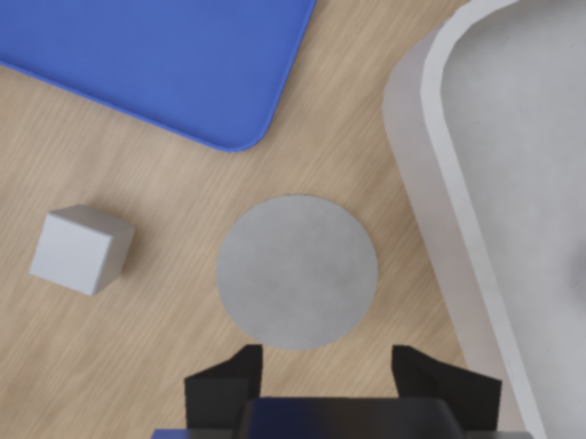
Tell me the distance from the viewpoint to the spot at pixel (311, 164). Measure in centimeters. 23.2cm.
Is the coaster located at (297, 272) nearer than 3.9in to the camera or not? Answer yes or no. No.
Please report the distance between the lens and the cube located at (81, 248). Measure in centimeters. 20.3cm.
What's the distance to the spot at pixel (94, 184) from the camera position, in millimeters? 232mm.
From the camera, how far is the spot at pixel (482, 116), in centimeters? 22.6cm.
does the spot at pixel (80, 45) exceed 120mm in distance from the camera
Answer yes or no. Yes.
